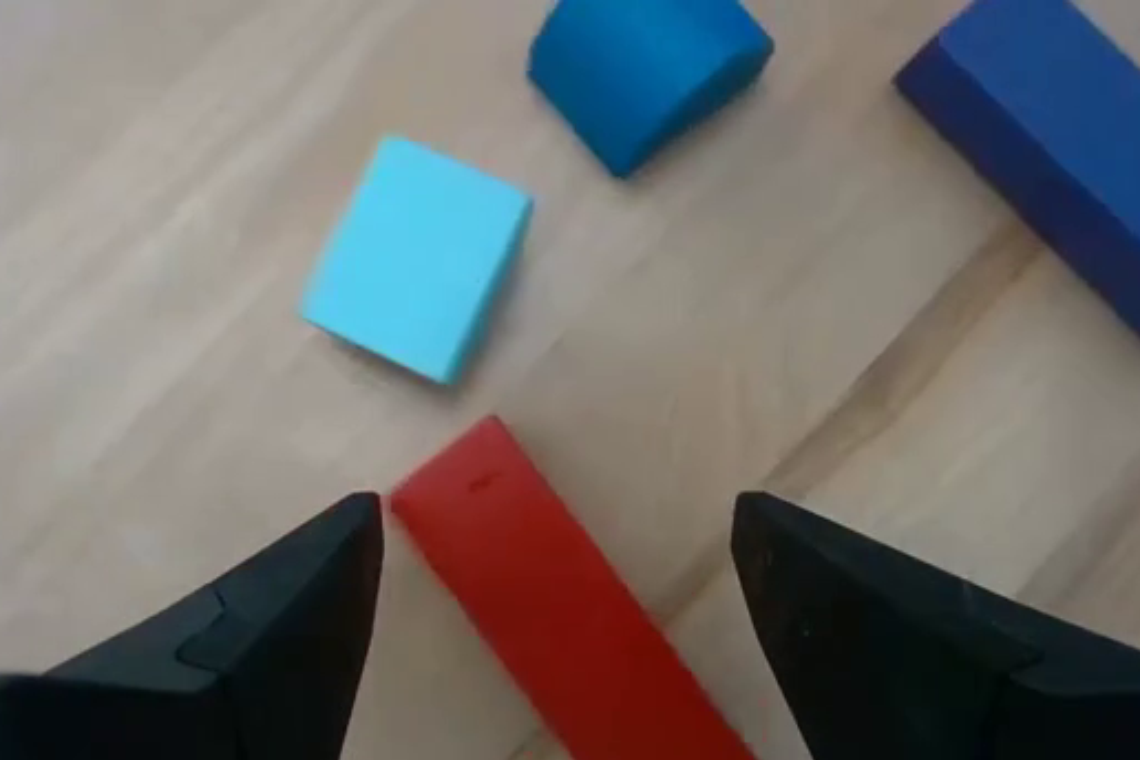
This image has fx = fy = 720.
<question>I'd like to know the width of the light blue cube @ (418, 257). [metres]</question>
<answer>0.030</answer>
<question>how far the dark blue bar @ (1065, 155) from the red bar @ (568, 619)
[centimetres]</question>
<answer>11.7</answer>
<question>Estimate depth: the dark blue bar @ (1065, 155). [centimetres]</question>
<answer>12.2</answer>
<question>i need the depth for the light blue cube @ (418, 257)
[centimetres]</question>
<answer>12.1</answer>
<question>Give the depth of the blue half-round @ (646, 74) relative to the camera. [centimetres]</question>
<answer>12.4</answer>
